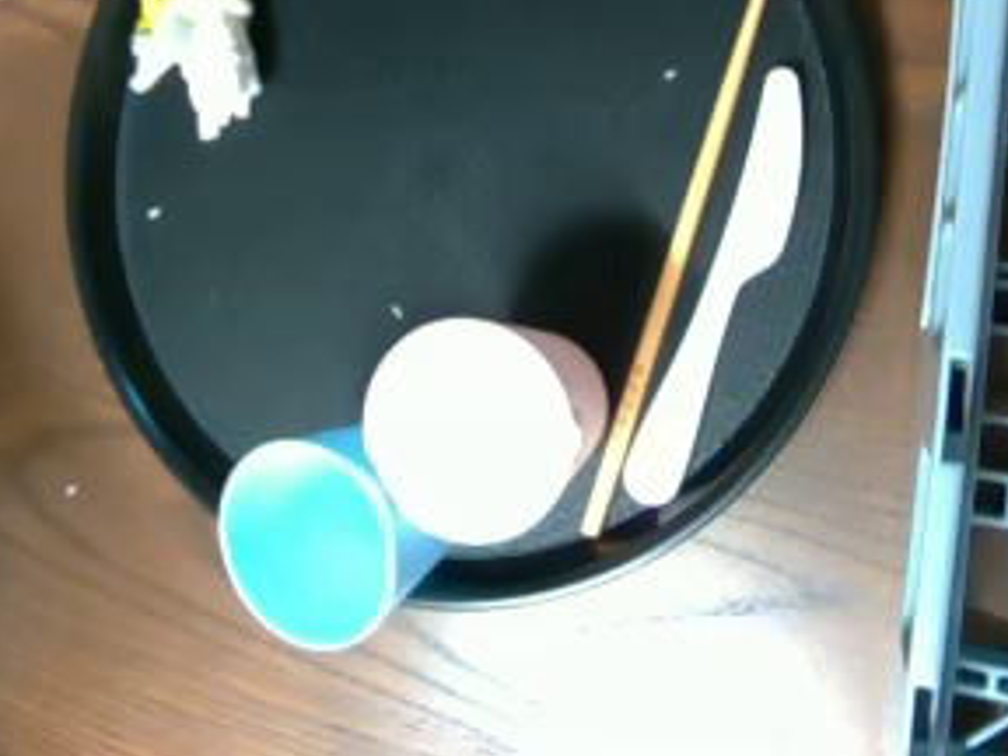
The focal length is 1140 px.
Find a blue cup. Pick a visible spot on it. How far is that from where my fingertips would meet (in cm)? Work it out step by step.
Where the fingertips would meet: at (477, 650), depth ≈ 9.5 cm
Blue cup: at (330, 558), depth ≈ 42.5 cm
Forward = object depth - fingertip depth = 42.5 - 9.5 = 33.0 cm
Right of the fingertips ≈ -5.5 cm
Down from the fingertips ≈ 8.7 cm
Total distance = √(forward² + right² + down²) = √(33.0² + (-5.5)² + 8.7²) = 34.6 cm
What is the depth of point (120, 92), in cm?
53.8
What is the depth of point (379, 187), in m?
0.496
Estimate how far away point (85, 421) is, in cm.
55.6
